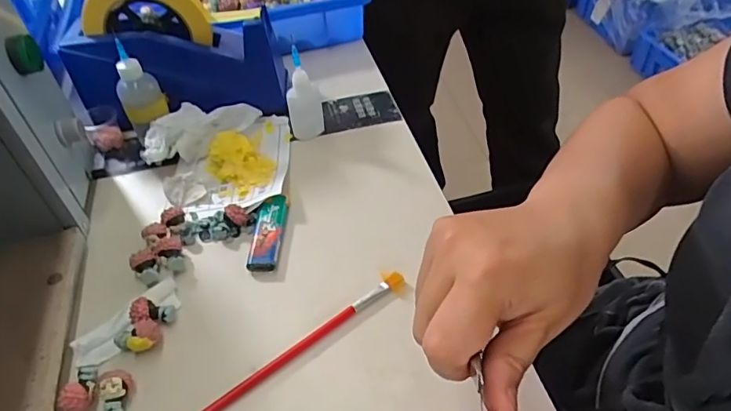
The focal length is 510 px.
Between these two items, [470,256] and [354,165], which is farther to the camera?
[354,165]

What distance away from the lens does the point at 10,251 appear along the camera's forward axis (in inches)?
16.28

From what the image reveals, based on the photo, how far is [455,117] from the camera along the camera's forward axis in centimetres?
146.4

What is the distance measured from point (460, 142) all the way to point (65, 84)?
1185 millimetres

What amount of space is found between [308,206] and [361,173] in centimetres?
6.2

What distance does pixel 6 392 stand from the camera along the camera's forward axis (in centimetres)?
32.1

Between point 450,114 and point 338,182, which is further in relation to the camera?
point 450,114

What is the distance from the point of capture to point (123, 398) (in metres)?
0.32

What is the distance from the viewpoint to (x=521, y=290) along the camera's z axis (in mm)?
202

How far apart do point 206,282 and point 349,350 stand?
0.421 feet

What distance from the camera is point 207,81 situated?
1.720ft

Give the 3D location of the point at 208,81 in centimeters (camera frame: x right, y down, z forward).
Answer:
(-16.2, -12.7, 52.4)

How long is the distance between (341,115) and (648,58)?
1892 mm

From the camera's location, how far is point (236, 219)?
16.69 inches

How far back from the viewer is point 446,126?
1477 mm

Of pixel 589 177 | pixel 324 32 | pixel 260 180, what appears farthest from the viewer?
pixel 324 32

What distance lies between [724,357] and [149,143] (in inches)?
18.01

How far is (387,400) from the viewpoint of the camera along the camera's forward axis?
1.040 ft

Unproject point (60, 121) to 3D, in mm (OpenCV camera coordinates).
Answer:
(-254, -70, 425)

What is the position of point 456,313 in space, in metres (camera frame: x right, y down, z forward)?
(0.035, 0.041, 0.194)

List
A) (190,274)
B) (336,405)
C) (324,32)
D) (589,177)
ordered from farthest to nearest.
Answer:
(324,32) > (190,274) > (336,405) > (589,177)

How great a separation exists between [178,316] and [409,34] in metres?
0.69
